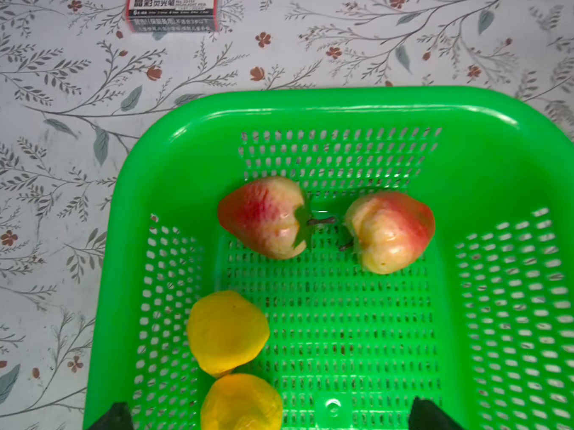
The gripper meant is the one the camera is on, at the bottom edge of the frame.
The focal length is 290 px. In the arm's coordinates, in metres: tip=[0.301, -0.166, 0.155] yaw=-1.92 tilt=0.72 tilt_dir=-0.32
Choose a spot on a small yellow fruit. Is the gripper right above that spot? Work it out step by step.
Small yellow fruit: pixel (227, 327)
Spot straight below the gripper: (272, 369)
Error right in the image ~ -0.029 m
Error up in the image ~ 0.029 m
Image right, in the arm's axes = (cos(yaw), sin(yaw)) = (cos(-1.92), sin(-1.92)) = (-0.342, -0.940)
Image up, in the arm's axes = (-sin(yaw), cos(yaw)) = (0.940, -0.342)
Move = error right * image right + error up * image up = -0.029 * (-0.342, -0.940) + 0.029 * (0.940, -0.342) = (0.037, 0.017) m
New position = tip + move = (0.301, -0.166) + (0.037, 0.017) = (0.338, -0.149) m
Distance to move = sqrt(0.037**2 + 0.017**2) = 0.041 m
Lined up (within 0.02 m)? 0.041 >= 0.02, so no
